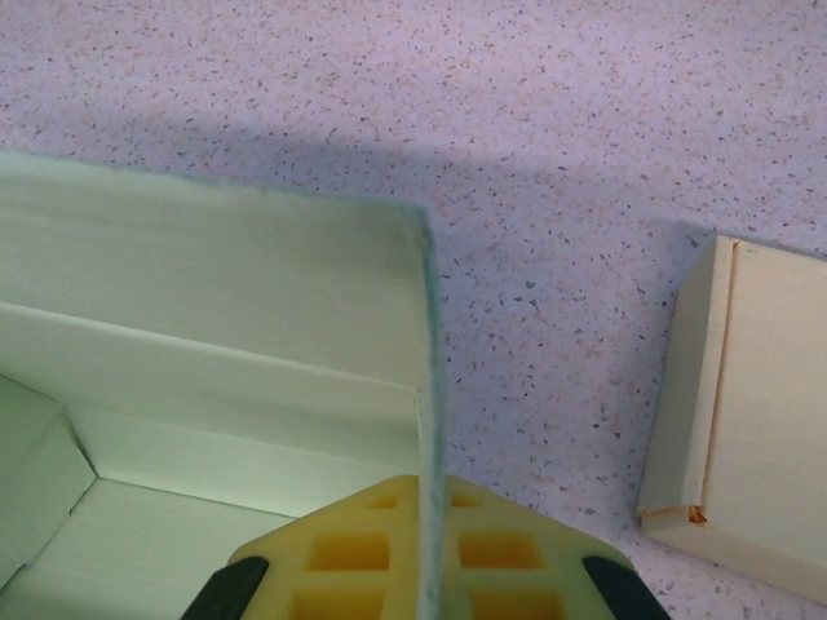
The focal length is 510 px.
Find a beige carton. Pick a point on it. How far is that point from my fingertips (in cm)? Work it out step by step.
Where the fingertips would meet: at (422, 503), depth ≈ 9.3 cm
Beige carton: at (763, 412), depth ≈ 15.3 cm
Ahead = object depth - fingertip depth = 15.3 - 9.3 = 6.0 cm
Right of the fingertips ≈ 10.5 cm
Down from the fingertips ≈ -0.5 cm
Total distance = √(ahead² + right² + down²) = √(6.0² + 10.5² + (-0.5)²) = 12.1 cm
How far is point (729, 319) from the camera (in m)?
0.168
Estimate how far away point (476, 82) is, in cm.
28.5
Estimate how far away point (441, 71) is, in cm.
29.1
